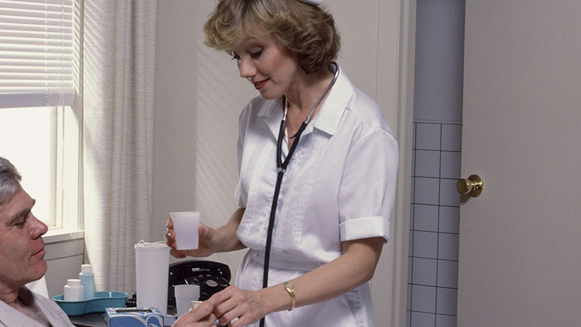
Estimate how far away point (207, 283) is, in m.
2.910
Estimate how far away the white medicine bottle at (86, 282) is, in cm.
281.8
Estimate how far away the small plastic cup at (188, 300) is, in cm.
273.0
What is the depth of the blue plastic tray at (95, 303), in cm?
279.9
